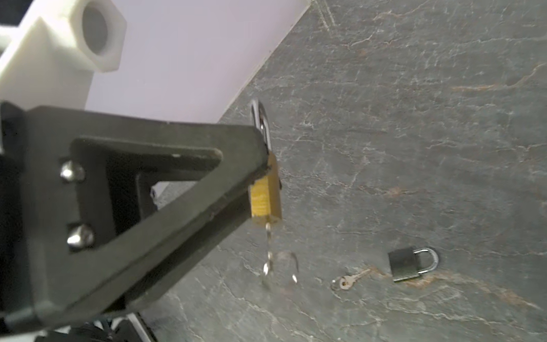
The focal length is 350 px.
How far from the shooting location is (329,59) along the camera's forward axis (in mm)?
644

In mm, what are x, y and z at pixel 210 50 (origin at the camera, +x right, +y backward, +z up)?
(-125, -731, 230)

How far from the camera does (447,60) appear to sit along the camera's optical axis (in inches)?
19.70

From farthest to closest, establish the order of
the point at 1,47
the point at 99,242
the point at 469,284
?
the point at 469,284 > the point at 1,47 > the point at 99,242

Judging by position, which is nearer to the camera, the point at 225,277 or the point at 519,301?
the point at 519,301

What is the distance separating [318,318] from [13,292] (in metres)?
0.34

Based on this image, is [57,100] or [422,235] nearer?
[57,100]

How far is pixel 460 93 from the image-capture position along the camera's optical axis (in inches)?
18.04

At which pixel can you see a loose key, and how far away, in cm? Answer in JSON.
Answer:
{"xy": [349, 279], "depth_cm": 40.0}

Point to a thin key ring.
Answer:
(283,268)

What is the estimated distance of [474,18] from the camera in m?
0.52

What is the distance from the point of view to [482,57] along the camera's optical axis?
1.546 feet

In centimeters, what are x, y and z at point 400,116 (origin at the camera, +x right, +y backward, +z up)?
(18.5, -49.0, 7.3)

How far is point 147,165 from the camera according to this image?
0.14 m

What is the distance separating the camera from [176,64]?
69.3 cm

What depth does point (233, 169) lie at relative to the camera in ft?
0.39

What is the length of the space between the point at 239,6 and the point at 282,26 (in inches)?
4.83

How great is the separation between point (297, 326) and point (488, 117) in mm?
339

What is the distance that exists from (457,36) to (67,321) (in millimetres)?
580
